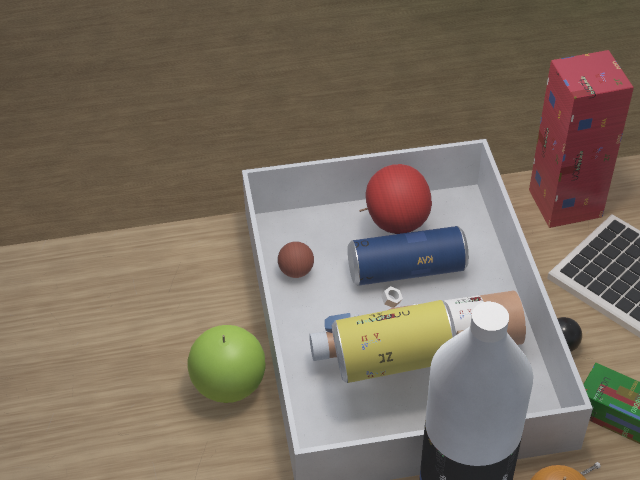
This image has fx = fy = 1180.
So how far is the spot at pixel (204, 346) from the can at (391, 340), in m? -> 0.2 m
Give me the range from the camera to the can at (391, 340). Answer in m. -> 1.2 m
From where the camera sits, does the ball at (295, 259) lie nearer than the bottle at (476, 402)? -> nope
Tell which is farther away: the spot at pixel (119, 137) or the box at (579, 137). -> the spot at pixel (119, 137)
